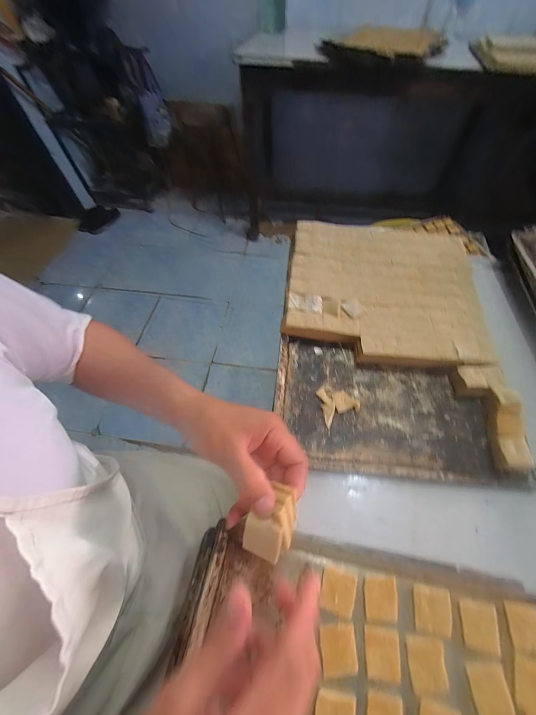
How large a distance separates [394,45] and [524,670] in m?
1.921

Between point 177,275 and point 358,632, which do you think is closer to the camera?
point 358,632

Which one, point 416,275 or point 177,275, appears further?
point 177,275

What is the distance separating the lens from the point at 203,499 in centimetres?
44.1

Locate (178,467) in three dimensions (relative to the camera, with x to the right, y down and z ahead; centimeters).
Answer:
(-15.4, 19.3, 48.0)

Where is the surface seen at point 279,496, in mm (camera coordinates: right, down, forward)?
(11, 116, 225)

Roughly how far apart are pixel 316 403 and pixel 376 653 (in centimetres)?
24.7

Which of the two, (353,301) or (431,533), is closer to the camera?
(431,533)

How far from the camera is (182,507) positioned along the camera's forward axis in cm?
42.3

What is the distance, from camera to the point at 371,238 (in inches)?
20.61

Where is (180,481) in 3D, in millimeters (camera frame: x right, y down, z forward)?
(-143, 207, 457)

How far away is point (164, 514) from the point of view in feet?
1.338

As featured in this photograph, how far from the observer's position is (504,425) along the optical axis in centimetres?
33.6

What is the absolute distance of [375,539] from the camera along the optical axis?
0.301 m

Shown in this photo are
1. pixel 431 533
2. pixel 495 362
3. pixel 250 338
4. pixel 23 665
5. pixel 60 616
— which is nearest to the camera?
pixel 60 616

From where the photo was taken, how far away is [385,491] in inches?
12.84

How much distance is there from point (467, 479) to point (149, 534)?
429mm

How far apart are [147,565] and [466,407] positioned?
490 millimetres

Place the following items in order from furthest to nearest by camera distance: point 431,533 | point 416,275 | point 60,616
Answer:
point 416,275 > point 431,533 > point 60,616

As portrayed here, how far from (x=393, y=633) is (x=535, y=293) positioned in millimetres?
526

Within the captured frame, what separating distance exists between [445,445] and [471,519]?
0.086 m

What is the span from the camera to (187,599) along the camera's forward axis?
260mm

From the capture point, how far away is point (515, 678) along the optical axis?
0.220 meters
